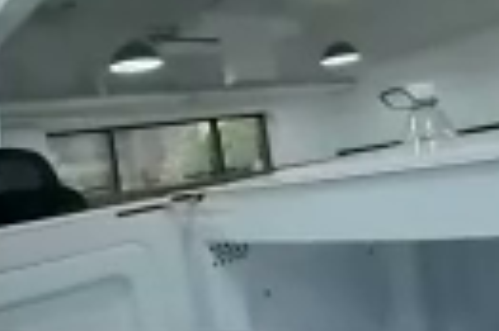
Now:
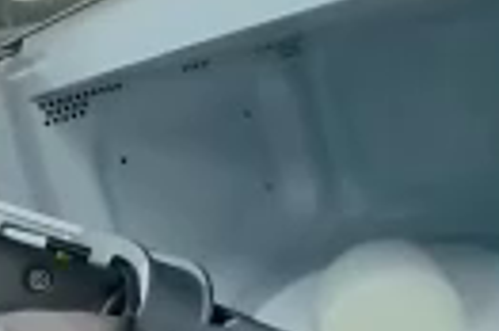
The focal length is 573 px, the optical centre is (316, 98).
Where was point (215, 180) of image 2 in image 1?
[340, 313]
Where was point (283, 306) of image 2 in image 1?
out of view
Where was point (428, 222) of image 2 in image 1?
out of view
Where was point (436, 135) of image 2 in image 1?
out of view
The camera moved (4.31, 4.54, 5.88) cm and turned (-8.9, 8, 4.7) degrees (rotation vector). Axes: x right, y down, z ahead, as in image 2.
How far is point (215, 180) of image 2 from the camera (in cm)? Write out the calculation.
In image 1: (340, 313)
Lens distortion: too large to triangulate
Depth by eye ≈ 44.2 cm
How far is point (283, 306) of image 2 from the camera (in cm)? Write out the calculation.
In image 1: out of view, so can't triangulate
Depth by eye ≈ 36.0 cm
